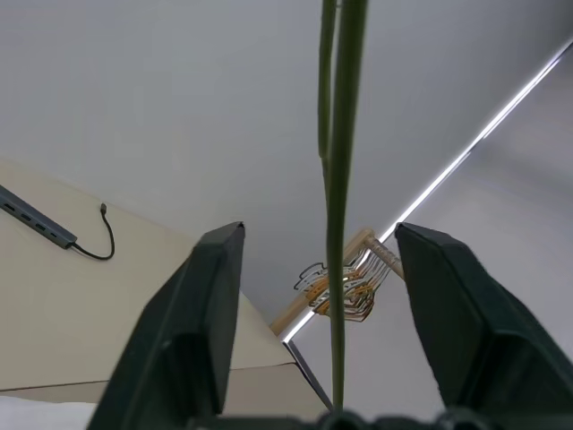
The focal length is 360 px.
Distance, the point at column 40, row 236 to the point at column 100, row 402?
A: 223 cm B: 133 cm C: 48 cm D: 80 cm
C
Is the distance from the camera to the point at column 100, row 402 greater than the distance to the point at column 160, row 167?
A: Yes B: No
B
The point at column 160, row 167 to the point at column 54, row 283, how far?
A: 34 cm B: 74 cm
A
Depth comparison between the point at column 77, row 215 and the point at column 40, row 236: which is farther?
A: the point at column 77, row 215 B: the point at column 40, row 236
A
distance from camera to the point at column 184, row 235?
A: 44 cm B: 85 cm
B
What depth does the camera see the point at column 14, row 245 at?
A: 100 cm B: 39 cm C: 25 cm D: 63 cm
B
What's the camera's distance to the point at column 54, row 283?
A: 23 cm B: 69 cm C: 40 cm D: 13 cm
C
